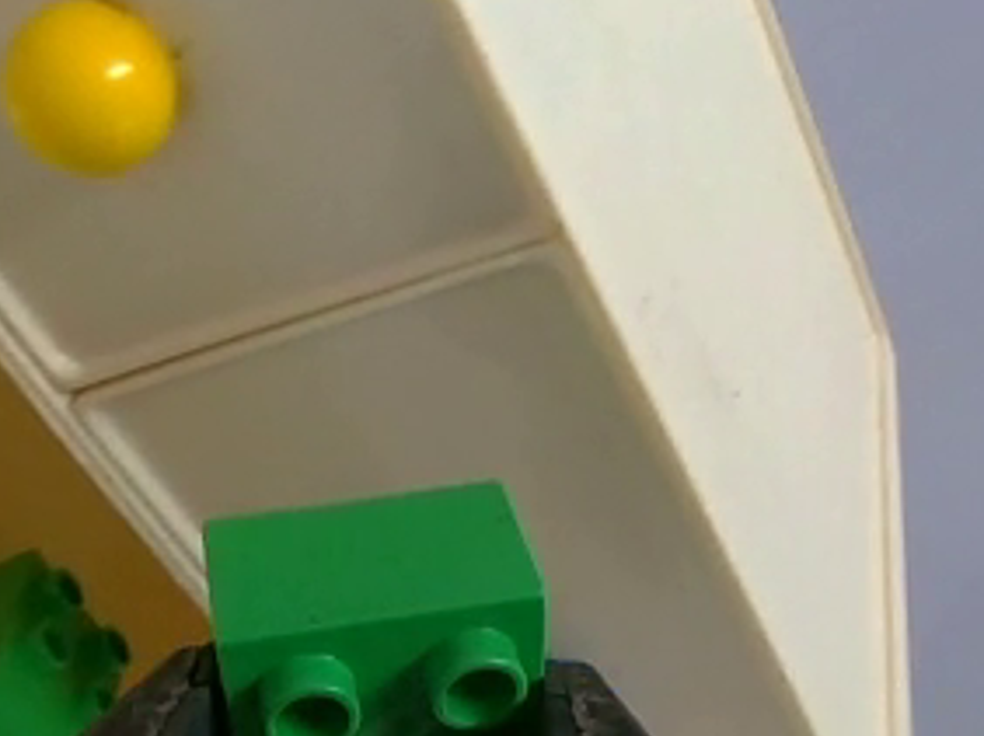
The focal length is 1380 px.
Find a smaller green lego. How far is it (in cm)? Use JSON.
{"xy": [15, 674], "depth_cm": 24.4}
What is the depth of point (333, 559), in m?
0.133
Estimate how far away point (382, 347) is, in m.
0.175
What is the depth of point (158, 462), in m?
0.198
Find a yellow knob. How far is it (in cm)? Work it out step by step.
Position in the image: (92, 85)
Opposite edges: (13, 49), (172, 128)
Size in the image = √((172 - 13)² + (128 - 49)²) = 178 px
Physical size ≈ 1.9 cm
Depth = focal length · physical size / size in the image = 1380 · 1.9 / 178 = 14.7 cm
